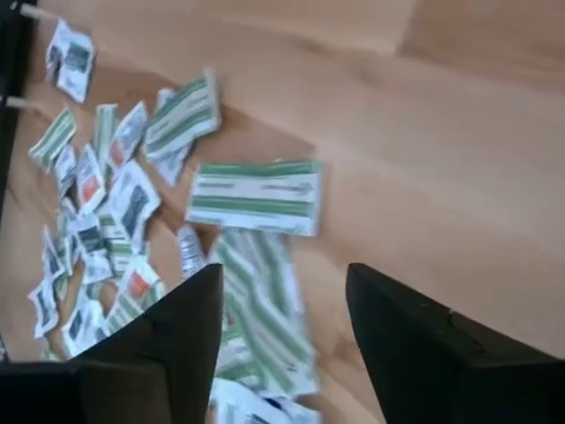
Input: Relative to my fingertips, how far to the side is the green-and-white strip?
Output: left by 0.9 cm
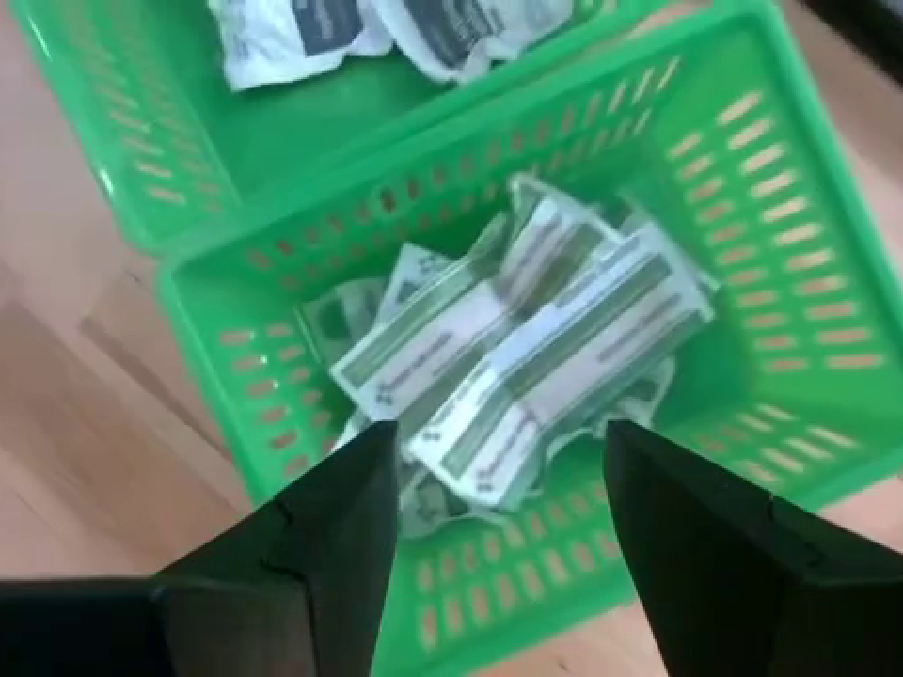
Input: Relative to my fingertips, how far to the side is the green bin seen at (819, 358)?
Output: right by 9.2 cm
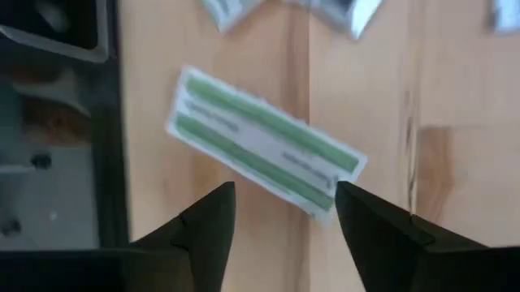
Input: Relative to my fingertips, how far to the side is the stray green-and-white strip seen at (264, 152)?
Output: left by 1.0 cm
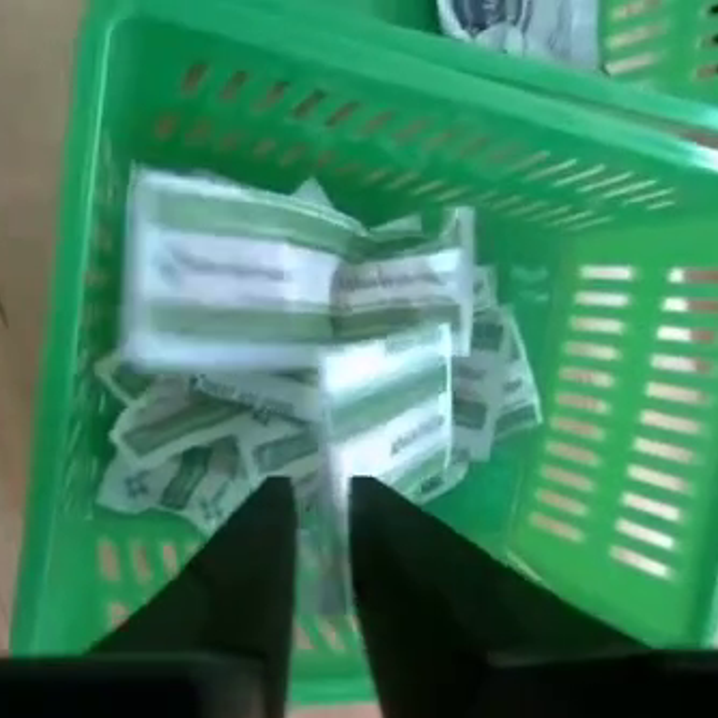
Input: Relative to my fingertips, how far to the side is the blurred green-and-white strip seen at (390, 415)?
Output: right by 1.9 cm
